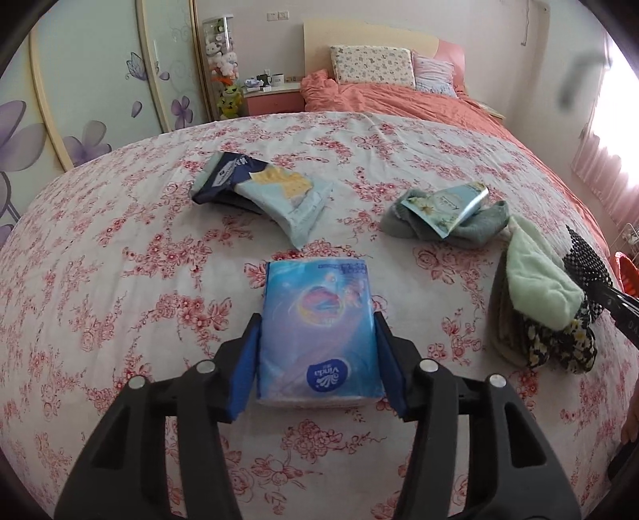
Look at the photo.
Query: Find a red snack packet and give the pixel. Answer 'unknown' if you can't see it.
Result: unknown
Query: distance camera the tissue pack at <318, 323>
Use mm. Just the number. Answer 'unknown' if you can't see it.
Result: 106
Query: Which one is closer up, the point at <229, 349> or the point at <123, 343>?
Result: point at <229, 349>
